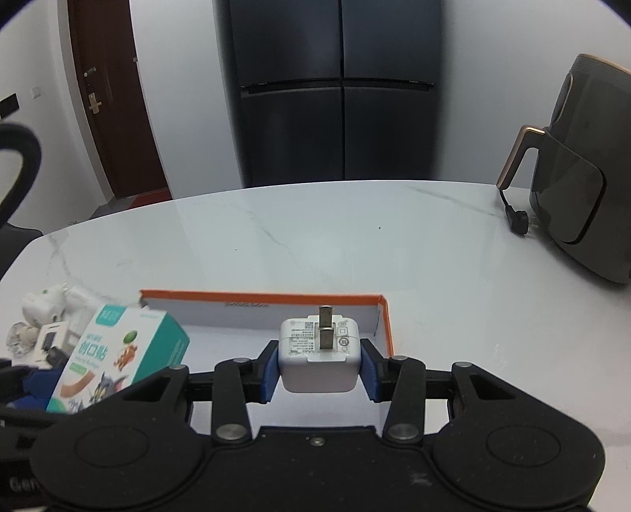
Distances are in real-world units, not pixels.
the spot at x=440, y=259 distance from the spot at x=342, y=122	97 centimeters
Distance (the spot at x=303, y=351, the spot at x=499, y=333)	23 centimeters
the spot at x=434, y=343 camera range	26 centimeters
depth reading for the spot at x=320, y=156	120 centimeters
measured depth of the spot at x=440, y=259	34 centimeters
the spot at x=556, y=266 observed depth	32 centimeters
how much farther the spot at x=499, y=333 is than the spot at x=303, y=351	13 centimeters
